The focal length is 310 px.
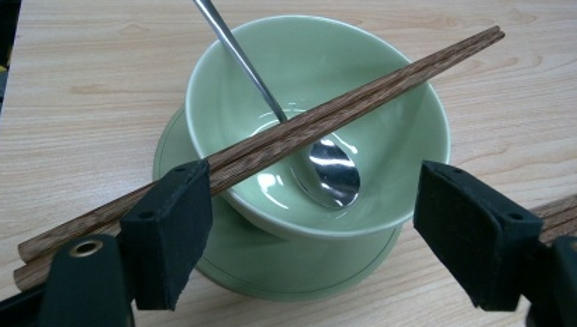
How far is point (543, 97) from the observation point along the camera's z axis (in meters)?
0.284

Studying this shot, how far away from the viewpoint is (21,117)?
0.182m

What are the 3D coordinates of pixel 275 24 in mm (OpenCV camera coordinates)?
(-7, -74, 162)

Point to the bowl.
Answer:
(401, 99)

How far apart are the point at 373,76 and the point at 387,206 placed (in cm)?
7.6

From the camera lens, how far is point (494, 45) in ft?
1.023

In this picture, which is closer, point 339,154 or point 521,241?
point 521,241

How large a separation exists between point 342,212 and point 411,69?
82 millimetres

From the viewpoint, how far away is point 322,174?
16.2 centimetres

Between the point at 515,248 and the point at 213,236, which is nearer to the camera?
the point at 515,248

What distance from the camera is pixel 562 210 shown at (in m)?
0.216

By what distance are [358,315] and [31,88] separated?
0.796 ft

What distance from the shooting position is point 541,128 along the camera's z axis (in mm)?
262

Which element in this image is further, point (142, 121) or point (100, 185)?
point (142, 121)

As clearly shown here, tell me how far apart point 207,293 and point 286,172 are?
7.6cm

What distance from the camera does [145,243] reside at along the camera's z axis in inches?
2.53

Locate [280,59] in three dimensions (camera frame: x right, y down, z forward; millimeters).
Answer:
(-5, -60, 175)

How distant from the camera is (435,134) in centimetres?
14.7
